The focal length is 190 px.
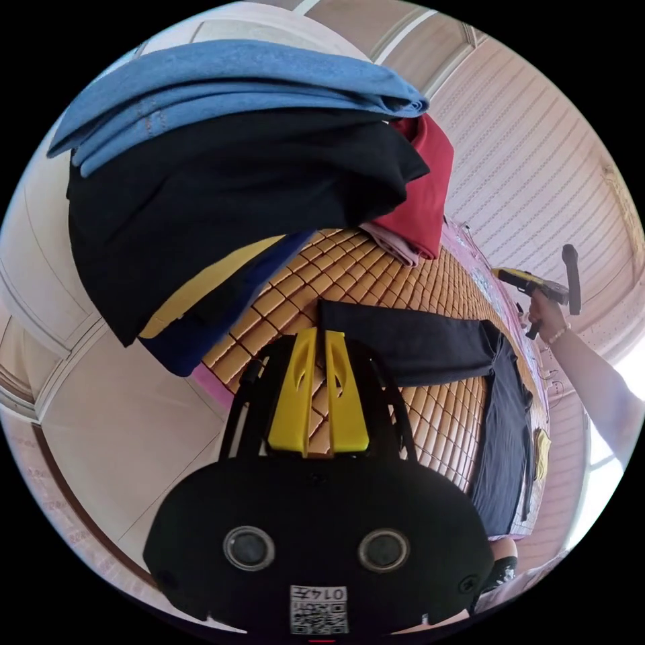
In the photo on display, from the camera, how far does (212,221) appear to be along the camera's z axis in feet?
0.387

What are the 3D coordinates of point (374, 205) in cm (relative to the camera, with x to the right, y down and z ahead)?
(5.6, -13.9, 18.4)

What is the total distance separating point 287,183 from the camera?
0.132 metres

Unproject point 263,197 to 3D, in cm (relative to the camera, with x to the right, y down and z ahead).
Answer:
(-5.1, -10.7, 12.8)

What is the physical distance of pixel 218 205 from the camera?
0.368ft

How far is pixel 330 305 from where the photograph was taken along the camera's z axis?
1.315 feet

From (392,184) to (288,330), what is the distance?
0.929 feet

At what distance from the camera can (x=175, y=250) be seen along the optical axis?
114mm

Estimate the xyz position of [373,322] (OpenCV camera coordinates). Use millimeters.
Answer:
(112, -15, 428)

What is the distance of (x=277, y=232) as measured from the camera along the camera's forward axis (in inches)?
6.52

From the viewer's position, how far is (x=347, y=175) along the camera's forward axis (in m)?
0.153

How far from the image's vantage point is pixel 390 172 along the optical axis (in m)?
0.141

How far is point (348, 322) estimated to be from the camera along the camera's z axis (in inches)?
15.72

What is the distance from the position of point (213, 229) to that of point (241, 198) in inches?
1.30
